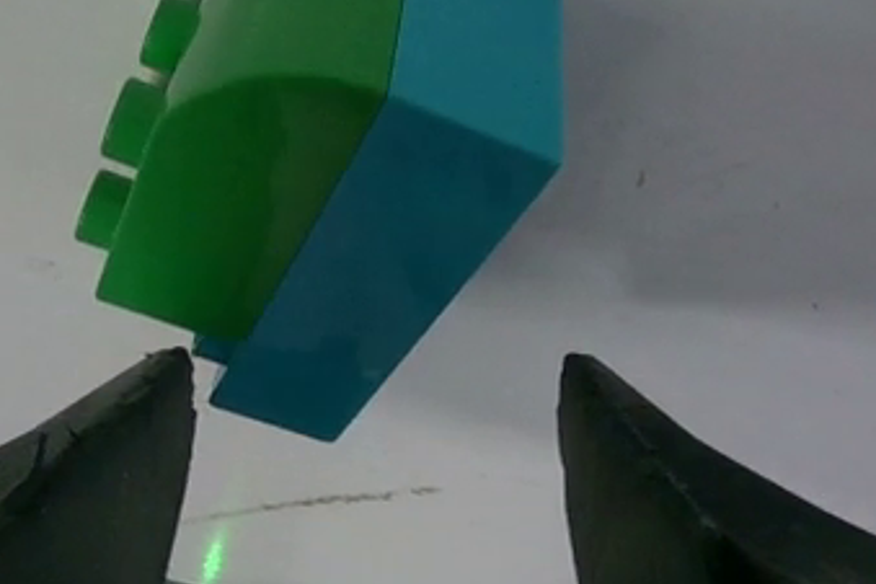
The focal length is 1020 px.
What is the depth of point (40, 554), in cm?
9.0
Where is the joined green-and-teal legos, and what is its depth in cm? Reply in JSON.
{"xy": [337, 164], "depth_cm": 10.1}
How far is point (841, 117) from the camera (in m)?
0.131
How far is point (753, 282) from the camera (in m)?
0.156
